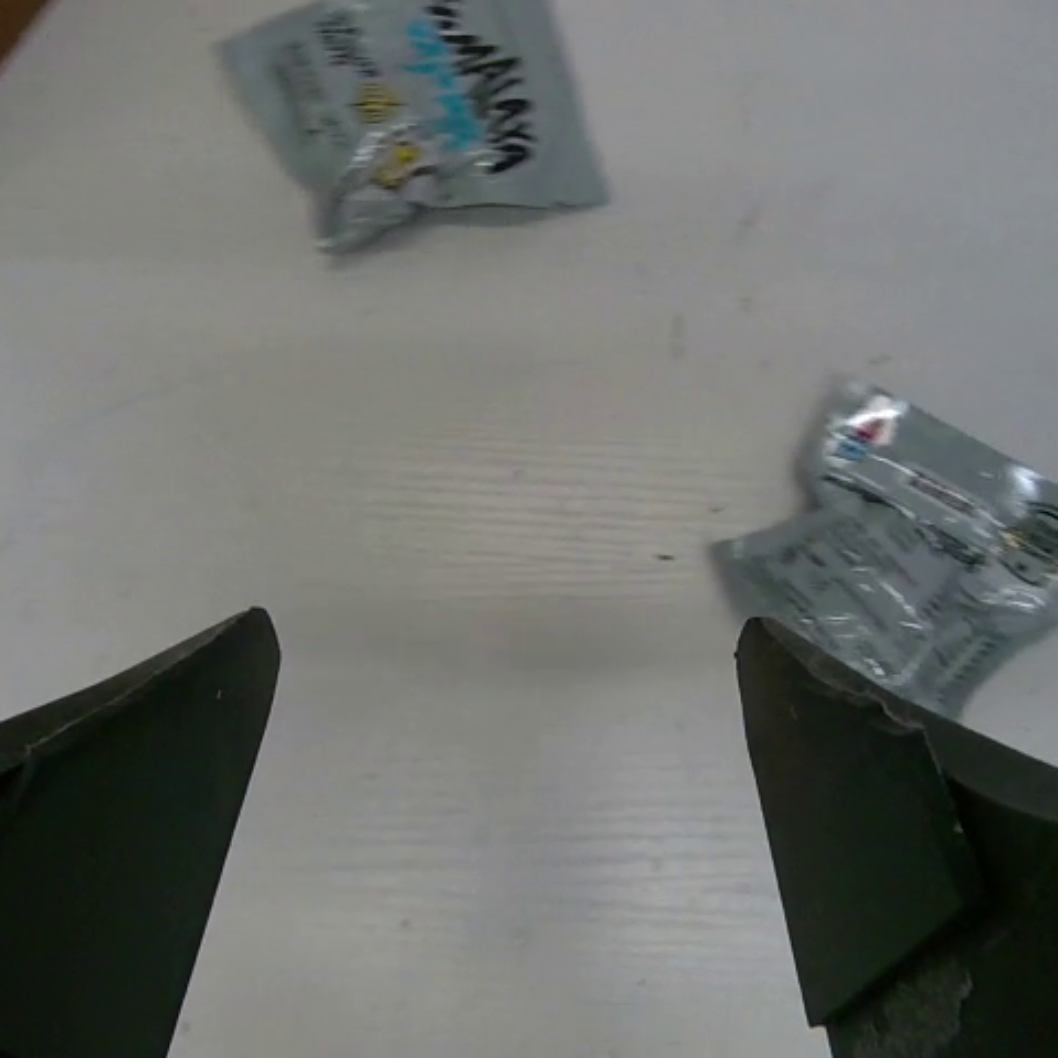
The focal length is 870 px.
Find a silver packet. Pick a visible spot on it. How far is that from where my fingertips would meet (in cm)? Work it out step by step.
Where the fingertips would meet: at (504, 638), depth: about 14.9 cm
Silver packet: at (404, 109), depth: about 25.6 cm
Forward = object depth - fingertip depth = 25.6 - 14.9 = 10.7 cm
Right of the fingertips: about -3.4 cm
Down from the fingertips: about -14.6 cm
Distance = sqrt(forward^2 + right^2 + down^2) = sqrt(10.7^2 + (-3.4)^2 + (-14.6)^2) = 18.4 cm
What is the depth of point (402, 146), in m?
0.25
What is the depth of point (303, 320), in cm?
26.8
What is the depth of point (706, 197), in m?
0.27
